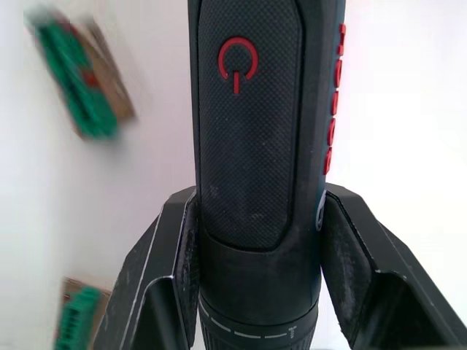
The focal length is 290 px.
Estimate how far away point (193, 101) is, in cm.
7.3
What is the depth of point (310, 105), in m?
0.063
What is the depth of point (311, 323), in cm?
8.4
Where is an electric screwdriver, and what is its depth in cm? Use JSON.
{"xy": [265, 56], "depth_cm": 5.9}
